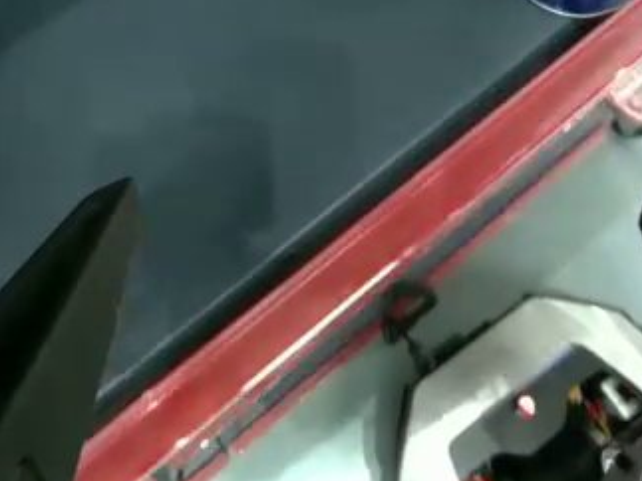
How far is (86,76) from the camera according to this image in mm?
271

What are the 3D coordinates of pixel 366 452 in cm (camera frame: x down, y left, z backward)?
(37.6, -8.3, -116.0)

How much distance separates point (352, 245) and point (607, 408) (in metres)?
0.95

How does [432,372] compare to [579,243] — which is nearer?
[432,372]

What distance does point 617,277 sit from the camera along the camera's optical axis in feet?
4.02

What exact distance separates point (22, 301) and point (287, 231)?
16.4 cm

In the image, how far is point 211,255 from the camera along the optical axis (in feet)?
0.83

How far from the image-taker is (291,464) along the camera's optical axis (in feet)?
3.75

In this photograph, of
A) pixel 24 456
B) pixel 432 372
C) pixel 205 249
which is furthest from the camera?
pixel 432 372

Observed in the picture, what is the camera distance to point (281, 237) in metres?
0.26

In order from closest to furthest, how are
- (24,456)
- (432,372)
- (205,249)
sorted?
(24,456) < (205,249) < (432,372)

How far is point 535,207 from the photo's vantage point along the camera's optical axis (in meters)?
1.23

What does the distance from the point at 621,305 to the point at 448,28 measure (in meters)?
1.09

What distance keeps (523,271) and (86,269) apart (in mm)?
1186

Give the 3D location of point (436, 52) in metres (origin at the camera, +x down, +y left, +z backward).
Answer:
(-0.079, -0.049, -0.272)

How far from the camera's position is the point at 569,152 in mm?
1206

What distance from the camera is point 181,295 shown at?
25.0 centimetres

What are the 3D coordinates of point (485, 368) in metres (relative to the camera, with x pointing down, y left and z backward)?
(0.199, -0.257, -1.004)

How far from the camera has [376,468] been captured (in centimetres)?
115.8

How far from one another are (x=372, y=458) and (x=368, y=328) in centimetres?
23.7

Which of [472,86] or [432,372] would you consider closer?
[472,86]

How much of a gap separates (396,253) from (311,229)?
4.6 cm

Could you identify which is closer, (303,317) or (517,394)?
(303,317)
